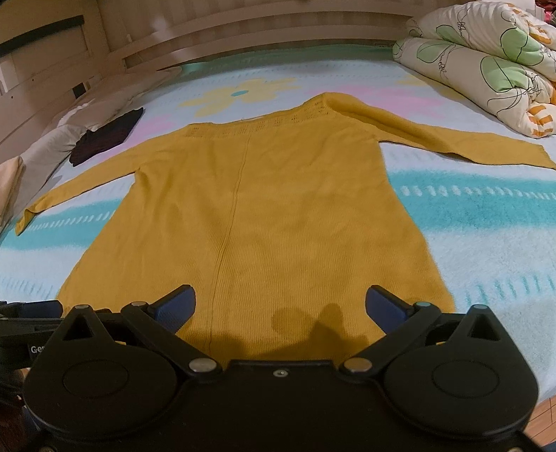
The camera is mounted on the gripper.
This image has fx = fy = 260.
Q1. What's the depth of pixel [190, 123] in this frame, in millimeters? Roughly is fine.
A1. 542

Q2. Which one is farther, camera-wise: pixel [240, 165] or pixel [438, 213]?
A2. pixel [240, 165]

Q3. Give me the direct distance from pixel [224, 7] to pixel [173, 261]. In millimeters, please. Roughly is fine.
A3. 1255

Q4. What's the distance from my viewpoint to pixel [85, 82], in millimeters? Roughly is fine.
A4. 885

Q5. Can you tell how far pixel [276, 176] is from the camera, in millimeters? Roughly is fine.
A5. 321

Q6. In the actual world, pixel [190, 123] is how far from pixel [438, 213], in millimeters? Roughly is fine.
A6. 523

